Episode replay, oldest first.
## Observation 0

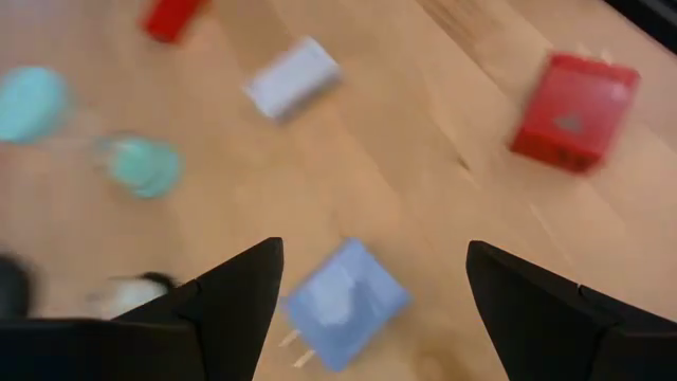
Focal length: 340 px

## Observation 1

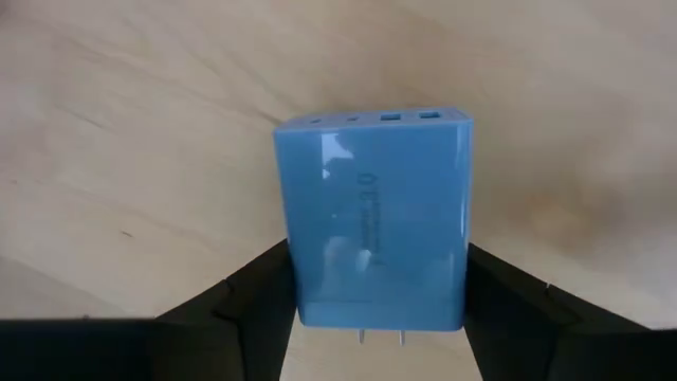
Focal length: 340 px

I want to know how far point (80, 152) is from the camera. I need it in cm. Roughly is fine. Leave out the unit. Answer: 12
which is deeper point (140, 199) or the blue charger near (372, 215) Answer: point (140, 199)
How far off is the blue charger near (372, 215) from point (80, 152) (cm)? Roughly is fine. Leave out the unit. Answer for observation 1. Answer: 11
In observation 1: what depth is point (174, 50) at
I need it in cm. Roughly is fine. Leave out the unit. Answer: 11
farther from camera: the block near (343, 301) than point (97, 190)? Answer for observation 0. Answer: No.
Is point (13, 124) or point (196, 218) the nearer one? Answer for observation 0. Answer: point (13, 124)
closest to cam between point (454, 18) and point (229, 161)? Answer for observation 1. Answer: point (454, 18)
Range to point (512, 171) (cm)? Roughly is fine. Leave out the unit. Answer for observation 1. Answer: 10
